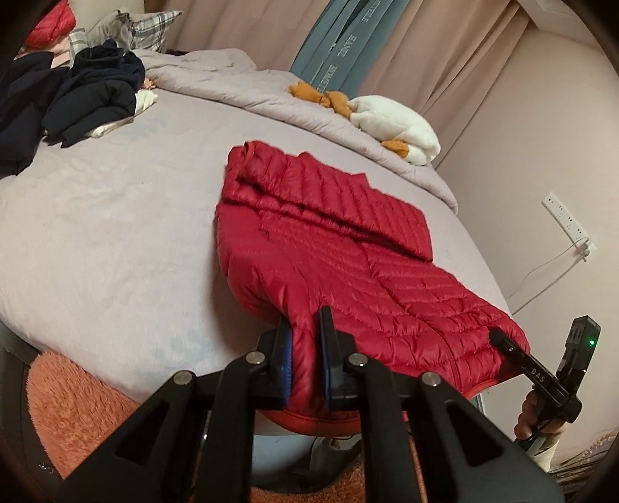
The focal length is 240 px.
I'm wondering how far the pale lilac-grey sheet located at (108, 217) is from the surface at (458, 195).
Answer:
70.1 in
How far does the pale lilac-grey sheet located at (108, 217) lie from the point of view of this shot?
Answer:
9.0 in
Which is closer to where the photo was taken from, the red puffer jacket located at (329, 248) or the surface at (458, 195)?
Answer:
the red puffer jacket located at (329, 248)
Depth comparison between the surface at (303, 189) and the surface at (361, 80): which is farther?
Answer:
the surface at (361, 80)
